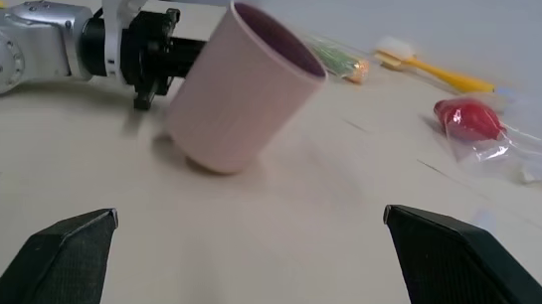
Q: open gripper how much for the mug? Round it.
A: 7 cm.
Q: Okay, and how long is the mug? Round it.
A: 11 cm.
